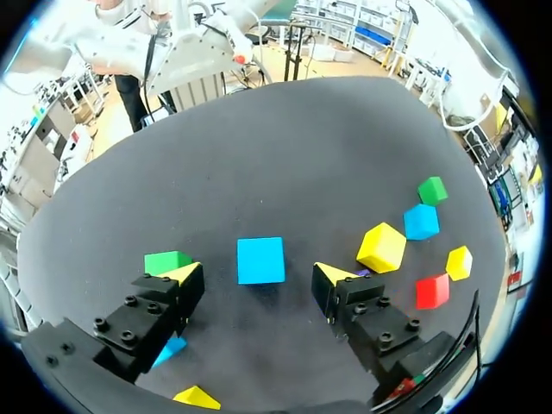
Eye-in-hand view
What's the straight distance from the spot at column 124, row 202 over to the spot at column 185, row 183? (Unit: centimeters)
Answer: About 7.9 cm.
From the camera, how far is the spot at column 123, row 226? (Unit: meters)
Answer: About 0.148 m.
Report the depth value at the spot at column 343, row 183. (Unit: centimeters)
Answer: About 17.6 cm.
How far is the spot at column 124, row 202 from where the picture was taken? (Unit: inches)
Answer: About 6.3 in.
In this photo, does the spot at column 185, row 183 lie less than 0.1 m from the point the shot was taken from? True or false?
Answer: False.
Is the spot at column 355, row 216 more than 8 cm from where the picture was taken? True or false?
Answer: True.
